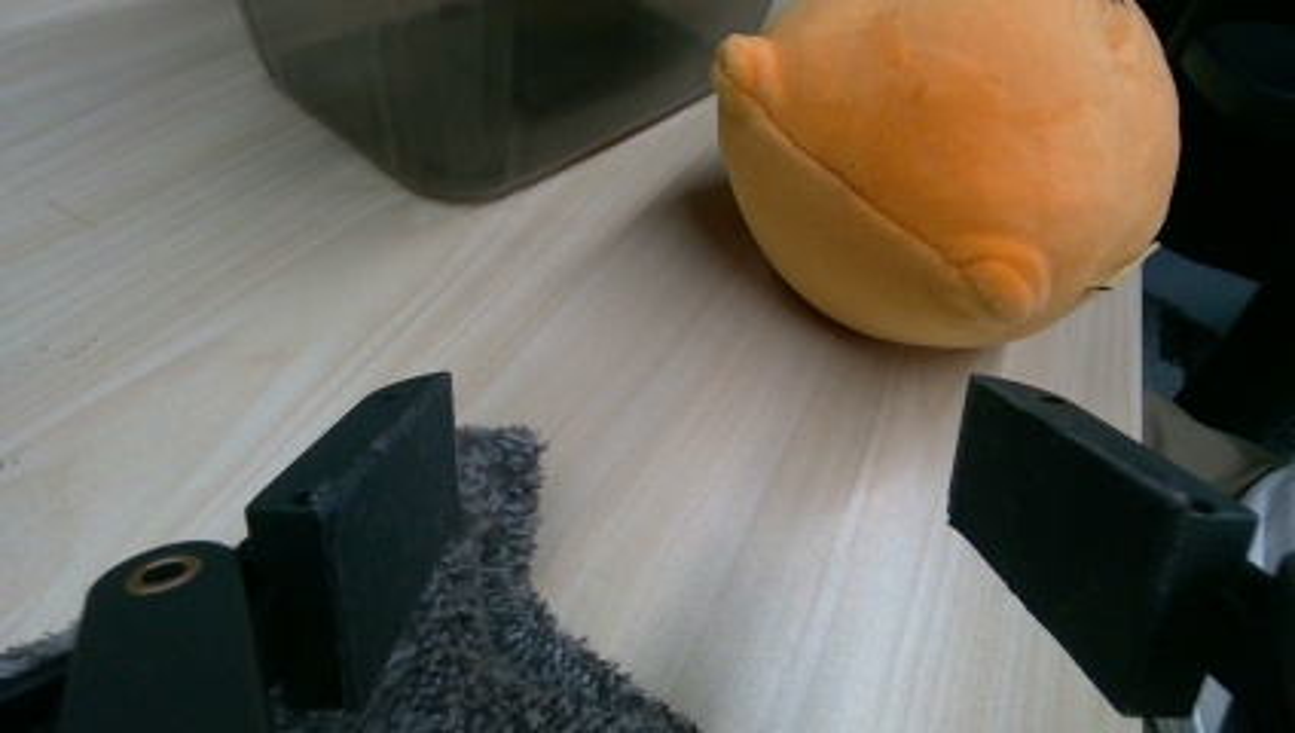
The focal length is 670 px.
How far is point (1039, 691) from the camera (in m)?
0.161
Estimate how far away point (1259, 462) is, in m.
0.361
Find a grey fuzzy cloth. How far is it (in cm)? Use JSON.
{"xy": [490, 655], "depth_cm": 12.1}
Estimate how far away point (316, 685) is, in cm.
6.6
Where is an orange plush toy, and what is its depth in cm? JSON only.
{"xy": [945, 151], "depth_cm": 16.1}
